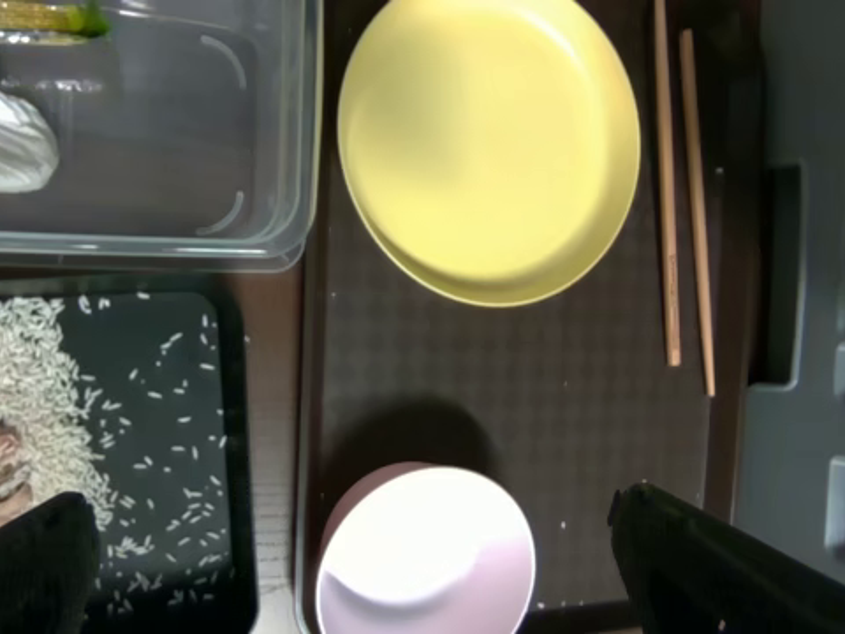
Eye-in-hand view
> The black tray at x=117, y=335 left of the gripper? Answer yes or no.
Yes.
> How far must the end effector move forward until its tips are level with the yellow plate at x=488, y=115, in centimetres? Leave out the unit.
28.0
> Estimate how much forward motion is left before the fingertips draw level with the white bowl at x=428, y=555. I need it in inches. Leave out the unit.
6.6
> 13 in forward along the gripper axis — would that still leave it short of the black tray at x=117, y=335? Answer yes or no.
No.
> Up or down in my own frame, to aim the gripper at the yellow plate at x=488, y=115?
up
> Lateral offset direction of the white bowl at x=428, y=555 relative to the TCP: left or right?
right
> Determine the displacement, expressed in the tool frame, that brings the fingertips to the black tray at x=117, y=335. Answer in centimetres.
11.6 to the left / 6.2 down / 18.3 forward
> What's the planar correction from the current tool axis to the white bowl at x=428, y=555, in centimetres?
4.7 to the right / 19.8 down
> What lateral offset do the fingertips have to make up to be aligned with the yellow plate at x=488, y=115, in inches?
3.2 to the right
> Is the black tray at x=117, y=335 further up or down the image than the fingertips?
Up.
